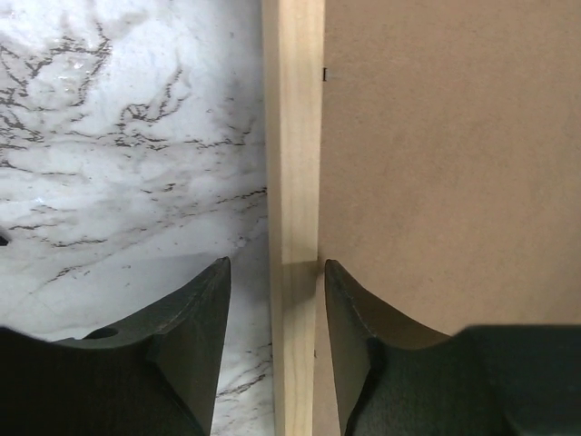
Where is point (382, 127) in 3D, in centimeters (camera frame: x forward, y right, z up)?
(14.7, 3.7, 3.9)

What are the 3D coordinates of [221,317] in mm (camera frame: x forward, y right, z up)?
(127, -26, -34)

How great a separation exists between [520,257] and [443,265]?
0.060 metres

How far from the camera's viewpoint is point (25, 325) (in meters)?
0.133

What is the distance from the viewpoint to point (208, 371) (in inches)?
4.23

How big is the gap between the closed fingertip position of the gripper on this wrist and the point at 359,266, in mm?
43

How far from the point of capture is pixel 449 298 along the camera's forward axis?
201 millimetres

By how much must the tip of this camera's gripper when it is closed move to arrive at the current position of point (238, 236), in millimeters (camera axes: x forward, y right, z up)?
(6, -17, 13)

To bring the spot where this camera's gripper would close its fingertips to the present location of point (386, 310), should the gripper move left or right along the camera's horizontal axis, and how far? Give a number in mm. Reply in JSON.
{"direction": "right", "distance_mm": 31}

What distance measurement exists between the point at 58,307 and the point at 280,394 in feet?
0.342

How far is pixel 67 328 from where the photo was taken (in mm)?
139

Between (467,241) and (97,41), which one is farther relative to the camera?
(467,241)

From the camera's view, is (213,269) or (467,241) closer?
(213,269)

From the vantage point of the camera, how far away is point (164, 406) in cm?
7.2

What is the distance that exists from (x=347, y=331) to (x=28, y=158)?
0.116 m

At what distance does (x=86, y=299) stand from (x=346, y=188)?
11.3 centimetres

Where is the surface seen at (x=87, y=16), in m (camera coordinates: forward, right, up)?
(0.112, -0.066, 0.065)

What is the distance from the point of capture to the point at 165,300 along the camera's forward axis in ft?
0.325

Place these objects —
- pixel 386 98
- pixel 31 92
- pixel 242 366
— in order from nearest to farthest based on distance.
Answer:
pixel 31 92
pixel 386 98
pixel 242 366

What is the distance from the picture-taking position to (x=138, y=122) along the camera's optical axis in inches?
4.99

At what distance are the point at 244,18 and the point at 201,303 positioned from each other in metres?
0.103

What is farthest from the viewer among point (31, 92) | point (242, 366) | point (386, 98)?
point (242, 366)

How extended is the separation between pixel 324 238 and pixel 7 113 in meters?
0.121

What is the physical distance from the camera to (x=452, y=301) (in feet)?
0.664

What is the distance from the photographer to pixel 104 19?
0.114 meters

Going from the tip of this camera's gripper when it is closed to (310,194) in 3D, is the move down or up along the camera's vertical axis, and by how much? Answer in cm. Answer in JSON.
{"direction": "up", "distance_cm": 2.9}

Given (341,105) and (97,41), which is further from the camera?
(341,105)
